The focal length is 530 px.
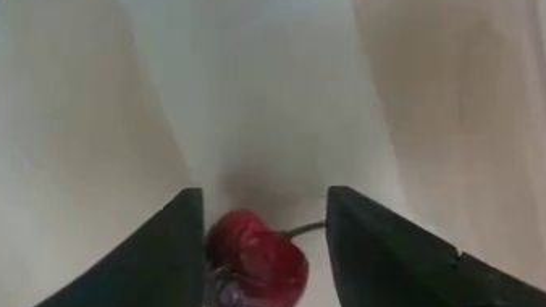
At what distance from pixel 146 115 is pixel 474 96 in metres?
0.071

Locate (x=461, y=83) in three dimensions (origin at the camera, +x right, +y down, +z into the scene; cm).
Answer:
(4.0, -1.5, 11.7)

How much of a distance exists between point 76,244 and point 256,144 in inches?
1.91

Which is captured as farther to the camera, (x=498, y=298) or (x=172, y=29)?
(x=172, y=29)

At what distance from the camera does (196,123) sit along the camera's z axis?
113 mm

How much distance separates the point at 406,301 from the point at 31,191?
0.084 meters

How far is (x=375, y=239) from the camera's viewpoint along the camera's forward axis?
83 millimetres

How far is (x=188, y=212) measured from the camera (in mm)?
92

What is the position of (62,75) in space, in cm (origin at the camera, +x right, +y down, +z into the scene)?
(-4.5, -1.7, 10.6)

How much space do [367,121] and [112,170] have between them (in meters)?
0.058

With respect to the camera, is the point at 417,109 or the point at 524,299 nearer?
the point at 524,299

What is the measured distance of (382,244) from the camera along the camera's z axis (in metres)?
0.081

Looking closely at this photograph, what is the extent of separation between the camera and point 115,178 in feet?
0.380

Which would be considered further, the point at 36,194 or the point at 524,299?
the point at 36,194

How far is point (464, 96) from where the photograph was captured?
0.388 ft

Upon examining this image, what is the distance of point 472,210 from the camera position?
5.09 inches

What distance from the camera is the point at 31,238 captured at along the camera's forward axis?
0.119m

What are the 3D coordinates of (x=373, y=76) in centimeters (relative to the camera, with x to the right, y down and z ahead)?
(2.1, -1.7, 11.4)

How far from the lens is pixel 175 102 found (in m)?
0.111

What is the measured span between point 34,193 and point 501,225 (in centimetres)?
10.9

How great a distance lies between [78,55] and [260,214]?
54 millimetres
